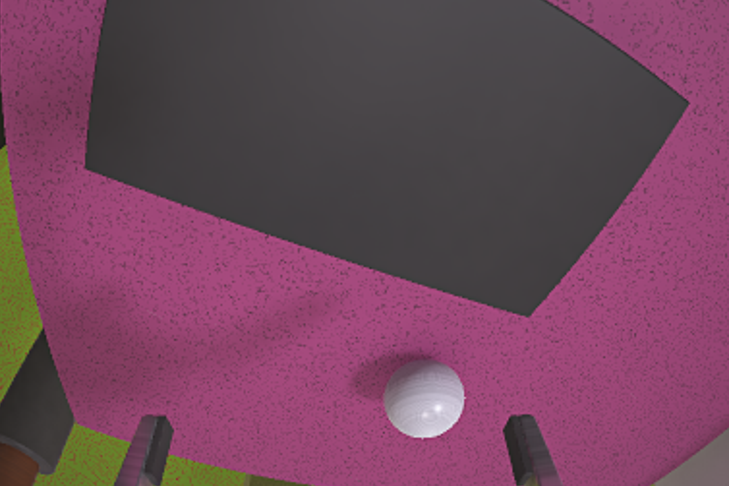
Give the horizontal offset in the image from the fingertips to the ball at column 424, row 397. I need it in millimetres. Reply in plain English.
To be in line with the ball at column 424, row 397, the fingertips should slide 42 mm right.
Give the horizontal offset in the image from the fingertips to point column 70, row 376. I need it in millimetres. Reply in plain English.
To be in line with point column 70, row 376, the fingertips should slide 195 mm left.
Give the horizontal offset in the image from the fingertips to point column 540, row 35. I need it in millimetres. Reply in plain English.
To be in line with point column 540, row 35, the fingertips should slide 59 mm right.
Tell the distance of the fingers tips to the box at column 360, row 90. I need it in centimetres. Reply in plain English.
The gap from the gripper tips to the box at column 360, row 90 is around 9.7 cm.
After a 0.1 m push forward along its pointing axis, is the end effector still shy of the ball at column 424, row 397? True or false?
False.
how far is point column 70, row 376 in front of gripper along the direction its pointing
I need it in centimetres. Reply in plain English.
Along where the gripper points, the separation between its tips and point column 70, row 376 is 10.3 cm.
